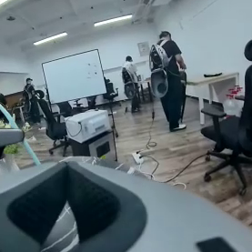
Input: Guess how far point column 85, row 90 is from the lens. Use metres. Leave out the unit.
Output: 2.582
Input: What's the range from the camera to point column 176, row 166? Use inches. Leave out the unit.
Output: 69.6
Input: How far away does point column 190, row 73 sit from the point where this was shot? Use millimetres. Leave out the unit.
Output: 4152
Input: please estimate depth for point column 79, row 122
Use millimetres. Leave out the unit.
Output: 1362
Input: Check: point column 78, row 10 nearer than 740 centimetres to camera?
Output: yes
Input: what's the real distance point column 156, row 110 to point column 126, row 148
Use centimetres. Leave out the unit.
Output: 208.8
